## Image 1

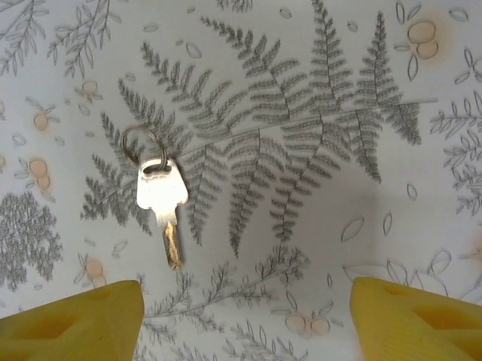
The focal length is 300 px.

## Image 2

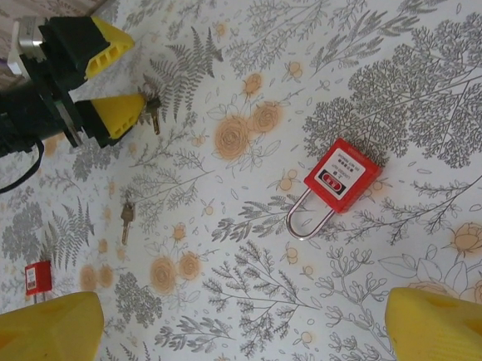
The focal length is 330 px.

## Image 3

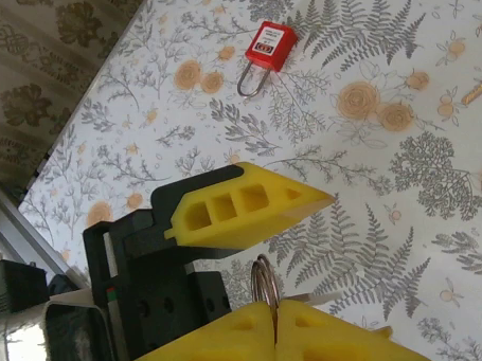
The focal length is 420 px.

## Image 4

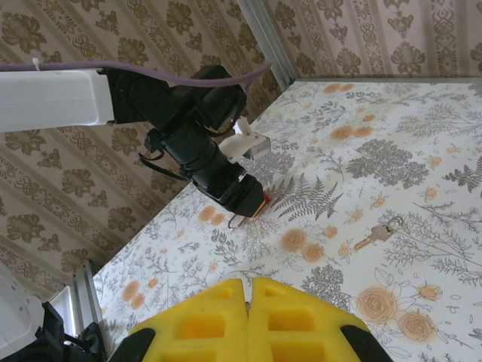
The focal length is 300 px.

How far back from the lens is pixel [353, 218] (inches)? Seen from the camera, pixel [353, 218] lies at a depth of 16 in.
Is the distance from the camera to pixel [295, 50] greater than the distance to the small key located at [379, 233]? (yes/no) Yes.
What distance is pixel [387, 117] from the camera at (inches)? Along the camera's viewing axis, pixel [387, 117] is 20 in out.
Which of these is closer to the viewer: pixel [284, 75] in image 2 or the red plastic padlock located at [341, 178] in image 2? Weighing pixel [284, 75] in image 2 against the red plastic padlock located at [341, 178] in image 2 for camera distance, the nearer is the red plastic padlock located at [341, 178] in image 2.
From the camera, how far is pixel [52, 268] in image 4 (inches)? The distance between the lens and pixel [52, 268] in image 4 is 27 in.
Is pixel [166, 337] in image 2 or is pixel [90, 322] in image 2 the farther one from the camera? Seen from the camera, of pixel [166, 337] in image 2 and pixel [90, 322] in image 2 the further one is pixel [166, 337] in image 2.
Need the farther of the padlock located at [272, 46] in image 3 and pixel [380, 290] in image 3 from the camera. When the padlock located at [272, 46] in image 3 and pixel [380, 290] in image 3 are compared by camera distance, the farther is the padlock located at [272, 46] in image 3.
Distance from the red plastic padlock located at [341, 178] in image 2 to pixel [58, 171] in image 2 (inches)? The distance separating pixel [58, 171] in image 2 and the red plastic padlock located at [341, 178] in image 2 is roughly 18 in.
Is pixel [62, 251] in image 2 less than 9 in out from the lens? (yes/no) No.
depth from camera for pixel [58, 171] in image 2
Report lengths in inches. Pixel [58, 171] in image 2 has a depth from the camera of 20 in.
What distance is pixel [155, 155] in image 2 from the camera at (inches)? The camera is separated from pixel [155, 155] in image 2 by 15 in.
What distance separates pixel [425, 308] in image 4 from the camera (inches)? Pixel [425, 308] in image 4 lies at roughly 12 in from the camera.
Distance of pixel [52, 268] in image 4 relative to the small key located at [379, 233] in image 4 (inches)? In the real scene, the small key located at [379, 233] in image 4 and pixel [52, 268] in image 4 are separated by 28 in, point to point.
